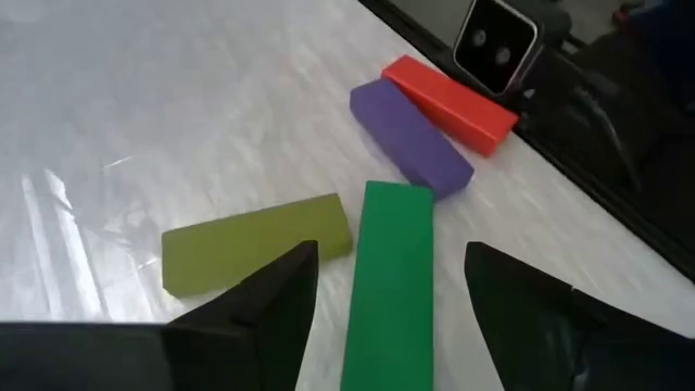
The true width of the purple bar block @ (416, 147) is 1.1 inches.
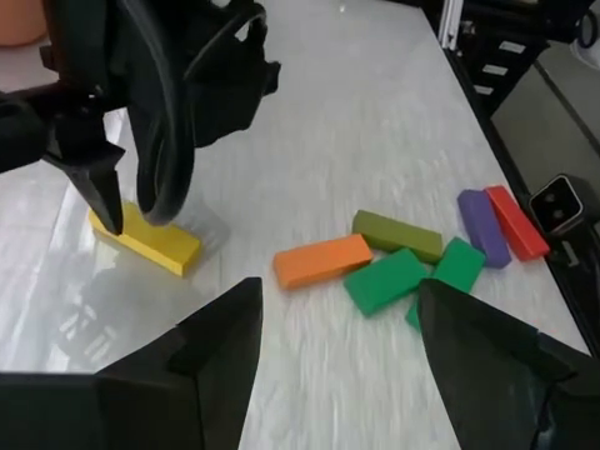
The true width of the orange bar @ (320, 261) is 1.1 inches.
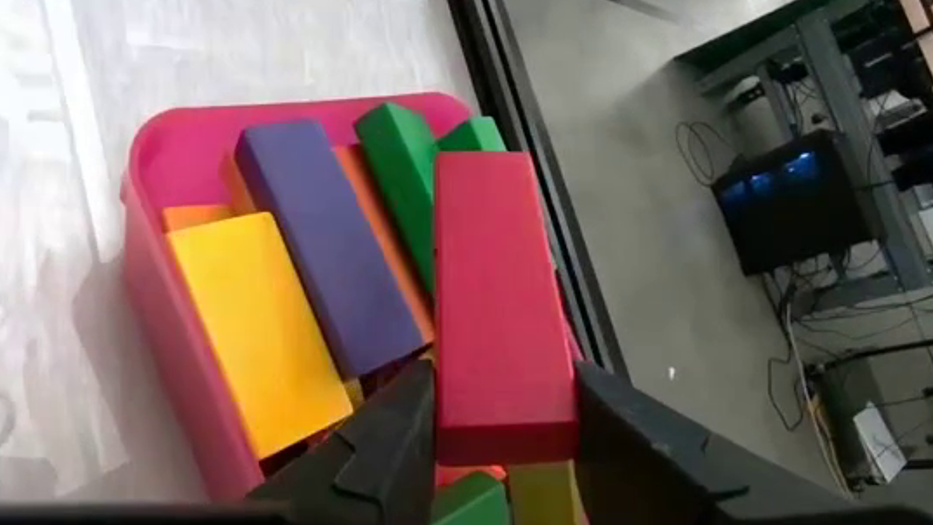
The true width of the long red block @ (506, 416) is 0.9 inches.
